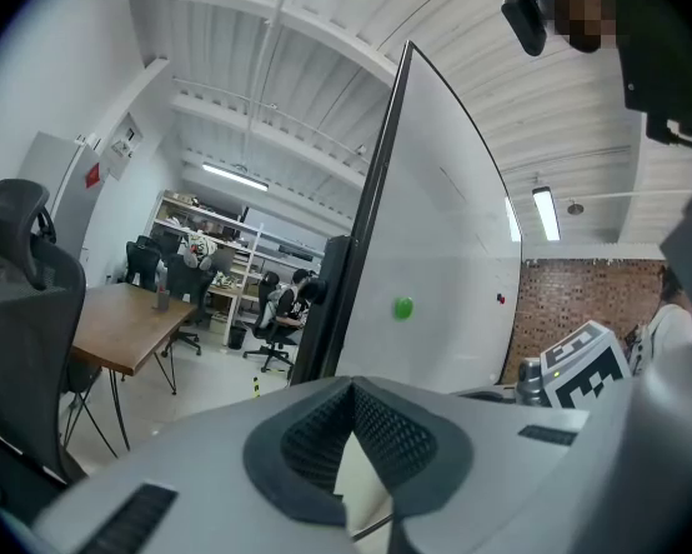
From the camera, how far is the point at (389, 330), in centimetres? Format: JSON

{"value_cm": 24.0}

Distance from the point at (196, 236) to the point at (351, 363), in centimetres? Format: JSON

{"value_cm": 209.2}

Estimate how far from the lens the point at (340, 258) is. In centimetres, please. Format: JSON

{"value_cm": 18.4}

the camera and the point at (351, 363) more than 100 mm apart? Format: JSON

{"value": true}

